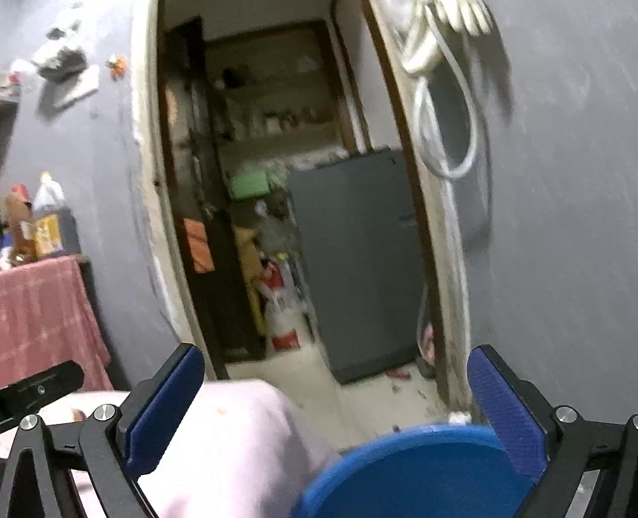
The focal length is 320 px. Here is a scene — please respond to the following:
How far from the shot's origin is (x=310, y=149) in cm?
197.3

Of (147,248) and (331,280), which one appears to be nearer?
(147,248)

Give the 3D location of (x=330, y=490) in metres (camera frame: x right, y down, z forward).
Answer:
(0.010, 0.261, 0.285)

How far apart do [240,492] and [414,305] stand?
1076 mm

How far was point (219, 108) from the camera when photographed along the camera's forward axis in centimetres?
185.6

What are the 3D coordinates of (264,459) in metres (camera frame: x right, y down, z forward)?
(-0.052, 0.188, 0.248)

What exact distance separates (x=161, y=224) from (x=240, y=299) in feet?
3.02

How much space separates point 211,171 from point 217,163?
5.4 centimetres

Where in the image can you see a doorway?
[283,170]

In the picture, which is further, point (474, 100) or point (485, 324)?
point (485, 324)

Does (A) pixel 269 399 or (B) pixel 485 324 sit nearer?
(A) pixel 269 399

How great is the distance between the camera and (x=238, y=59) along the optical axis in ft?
6.04

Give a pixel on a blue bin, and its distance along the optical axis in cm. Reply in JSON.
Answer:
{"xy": [415, 492], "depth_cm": 32.7}

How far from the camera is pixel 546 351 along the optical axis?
56.7 cm

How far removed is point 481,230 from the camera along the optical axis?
75.5 cm

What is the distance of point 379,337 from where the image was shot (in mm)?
1183

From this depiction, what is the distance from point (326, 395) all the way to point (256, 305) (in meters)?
0.69

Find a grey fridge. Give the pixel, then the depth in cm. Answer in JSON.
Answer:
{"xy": [360, 261], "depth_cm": 113.5}

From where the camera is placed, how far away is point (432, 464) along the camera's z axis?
0.32 metres

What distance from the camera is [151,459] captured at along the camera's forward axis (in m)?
0.06
